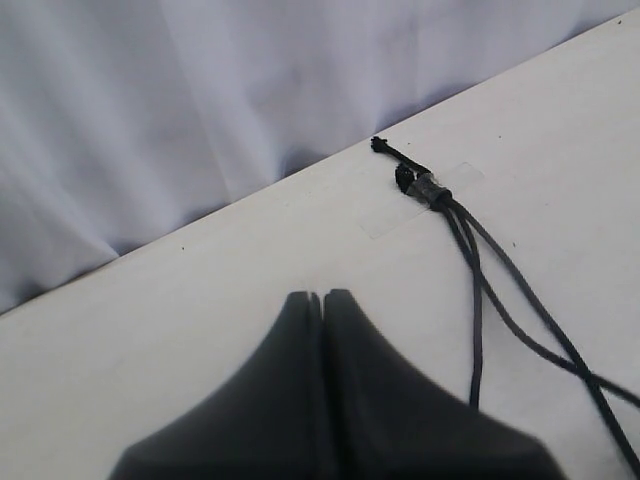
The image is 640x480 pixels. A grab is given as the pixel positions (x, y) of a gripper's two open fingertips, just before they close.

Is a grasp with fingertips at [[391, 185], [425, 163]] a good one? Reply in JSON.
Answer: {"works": true}

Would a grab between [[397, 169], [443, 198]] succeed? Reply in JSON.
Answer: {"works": false, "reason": "finger_hits_object"}

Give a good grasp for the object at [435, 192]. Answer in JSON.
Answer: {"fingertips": [[402, 196], [439, 170]]}

